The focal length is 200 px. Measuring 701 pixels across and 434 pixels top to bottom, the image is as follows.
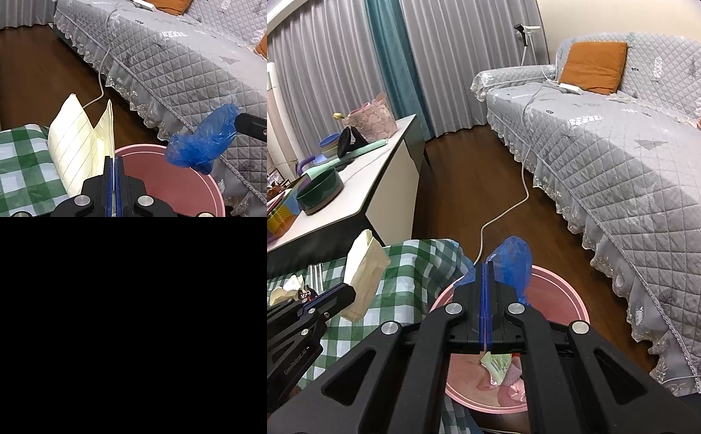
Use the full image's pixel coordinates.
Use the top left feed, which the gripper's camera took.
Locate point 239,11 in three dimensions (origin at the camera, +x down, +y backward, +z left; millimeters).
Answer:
(-588, -966, -661)

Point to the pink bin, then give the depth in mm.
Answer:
[178,185], 407 mm

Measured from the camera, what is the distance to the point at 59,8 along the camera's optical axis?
4.241 feet

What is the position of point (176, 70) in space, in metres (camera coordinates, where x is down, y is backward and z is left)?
(-0.120, -0.613, -0.139)

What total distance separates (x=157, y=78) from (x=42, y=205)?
567 mm

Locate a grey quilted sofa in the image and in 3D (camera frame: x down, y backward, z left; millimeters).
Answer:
[209, 58], at (-144, -528, -225)

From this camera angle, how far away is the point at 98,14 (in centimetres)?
89.2

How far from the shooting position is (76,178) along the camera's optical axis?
0.130 meters

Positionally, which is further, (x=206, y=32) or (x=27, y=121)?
(x=206, y=32)

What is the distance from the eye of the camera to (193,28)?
0.883 metres

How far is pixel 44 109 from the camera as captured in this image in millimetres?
832

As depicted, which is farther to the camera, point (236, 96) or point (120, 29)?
point (120, 29)

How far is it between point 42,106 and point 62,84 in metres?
0.220

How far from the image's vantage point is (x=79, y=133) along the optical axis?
5.71 inches

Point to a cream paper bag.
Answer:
(79, 141)

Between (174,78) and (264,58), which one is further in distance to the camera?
(264,58)

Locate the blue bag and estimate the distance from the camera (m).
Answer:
[203, 141], 0.185 m

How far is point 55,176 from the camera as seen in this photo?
0.244 meters

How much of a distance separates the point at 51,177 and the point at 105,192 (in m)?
0.190

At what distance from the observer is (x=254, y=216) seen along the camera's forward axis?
449mm

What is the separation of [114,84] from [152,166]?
557 millimetres
